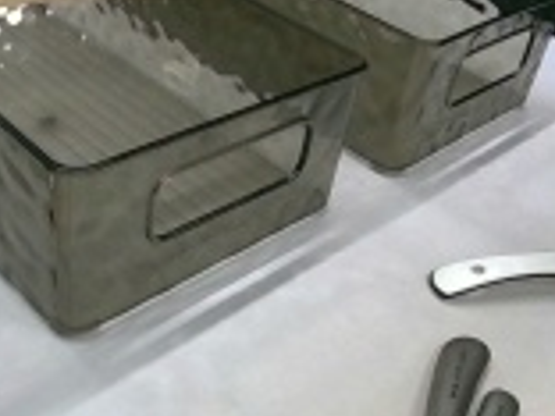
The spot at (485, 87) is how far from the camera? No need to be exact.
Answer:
43 cm
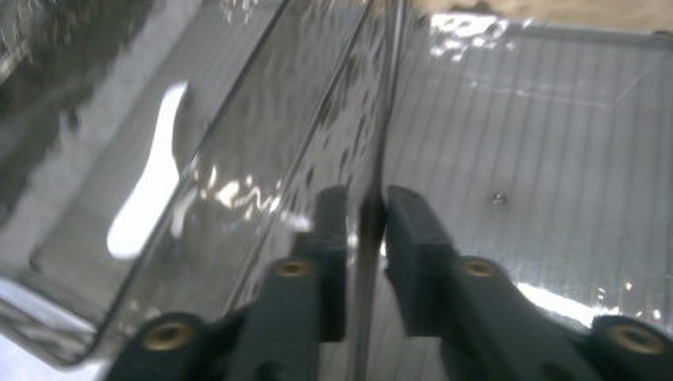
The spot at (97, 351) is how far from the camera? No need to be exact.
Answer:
11 cm
